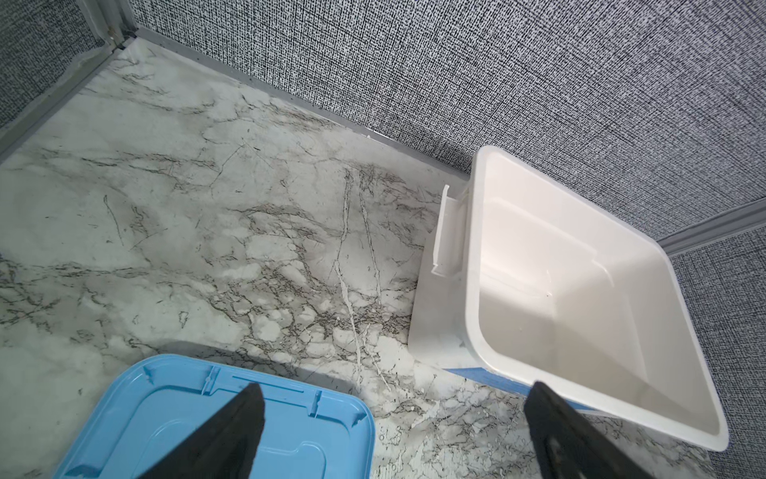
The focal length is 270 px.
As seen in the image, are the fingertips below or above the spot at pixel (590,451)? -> Above.
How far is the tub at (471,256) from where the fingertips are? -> Approx. 6.3 in.
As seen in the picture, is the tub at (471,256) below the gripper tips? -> No.
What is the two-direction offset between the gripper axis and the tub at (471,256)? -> Right 2.7 in / down 1.0 in.
